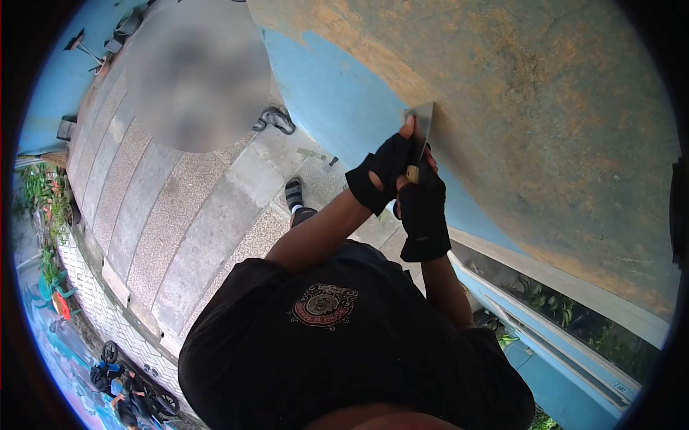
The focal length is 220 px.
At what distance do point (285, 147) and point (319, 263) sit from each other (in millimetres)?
1194

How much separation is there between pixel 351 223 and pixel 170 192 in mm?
1657

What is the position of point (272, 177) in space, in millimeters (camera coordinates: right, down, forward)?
(-524, -240, 1410)

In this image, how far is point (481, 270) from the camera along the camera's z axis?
1751 mm

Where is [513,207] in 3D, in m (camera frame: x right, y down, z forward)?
(0.282, -0.009, 0.307)

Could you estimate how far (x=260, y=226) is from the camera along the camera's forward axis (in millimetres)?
1444

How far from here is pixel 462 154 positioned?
31.8 cm

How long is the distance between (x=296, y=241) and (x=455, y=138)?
0.317 meters

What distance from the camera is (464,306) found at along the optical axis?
1.138ft

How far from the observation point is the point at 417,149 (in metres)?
0.320

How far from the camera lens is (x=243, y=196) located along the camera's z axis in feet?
4.560

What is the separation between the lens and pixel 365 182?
0.340m

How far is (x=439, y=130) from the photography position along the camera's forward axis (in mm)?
316

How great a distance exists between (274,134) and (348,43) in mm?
1244

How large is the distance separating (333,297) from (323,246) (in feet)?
0.412

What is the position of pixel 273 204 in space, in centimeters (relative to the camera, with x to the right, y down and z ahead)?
(-52.8, -6.1, 144.5)

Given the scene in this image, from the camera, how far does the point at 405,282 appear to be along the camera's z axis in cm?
36.9
